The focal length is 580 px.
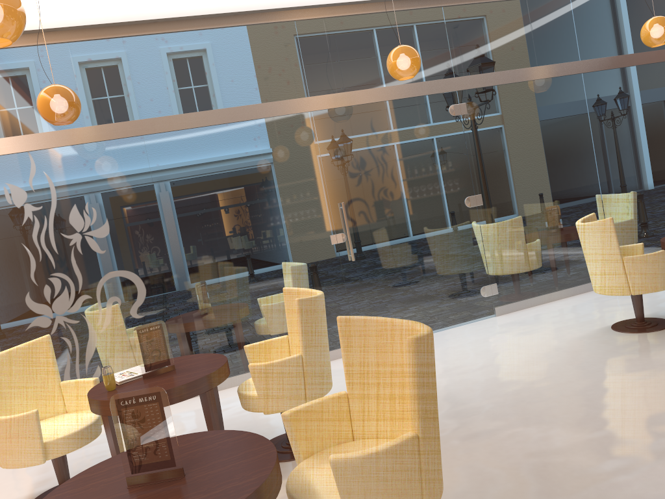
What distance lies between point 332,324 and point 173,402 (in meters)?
2.71

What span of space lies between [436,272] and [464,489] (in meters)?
3.43

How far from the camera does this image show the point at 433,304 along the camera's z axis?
20.2 feet

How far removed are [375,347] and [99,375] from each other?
141 inches

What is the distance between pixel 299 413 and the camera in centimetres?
254

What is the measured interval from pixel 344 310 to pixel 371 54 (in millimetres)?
2633

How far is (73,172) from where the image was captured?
5.14m

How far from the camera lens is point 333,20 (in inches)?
228

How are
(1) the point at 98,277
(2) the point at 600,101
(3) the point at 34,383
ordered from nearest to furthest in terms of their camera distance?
1. (3) the point at 34,383
2. (1) the point at 98,277
3. (2) the point at 600,101

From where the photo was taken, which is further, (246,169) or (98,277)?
(246,169)

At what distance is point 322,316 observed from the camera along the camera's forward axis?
3672mm

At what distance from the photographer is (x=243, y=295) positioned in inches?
220

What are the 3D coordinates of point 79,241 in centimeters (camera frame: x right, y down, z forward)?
(-227, -7, 517)

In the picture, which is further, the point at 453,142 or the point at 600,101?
the point at 600,101

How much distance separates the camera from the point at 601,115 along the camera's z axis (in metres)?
6.73

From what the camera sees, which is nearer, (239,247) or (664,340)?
(664,340)

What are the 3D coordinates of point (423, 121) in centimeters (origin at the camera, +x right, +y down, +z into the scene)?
(96, -135, 609)

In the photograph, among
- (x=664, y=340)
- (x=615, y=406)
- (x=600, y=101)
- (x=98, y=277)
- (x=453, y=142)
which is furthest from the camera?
(x=600, y=101)

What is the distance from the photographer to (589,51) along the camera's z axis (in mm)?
6668

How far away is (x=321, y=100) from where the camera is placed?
577 centimetres

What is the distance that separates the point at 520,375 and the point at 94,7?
15.6 feet

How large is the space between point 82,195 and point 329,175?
7.60ft

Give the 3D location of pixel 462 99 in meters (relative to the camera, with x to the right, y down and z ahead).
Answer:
(1.41, -1.62, 6.22)
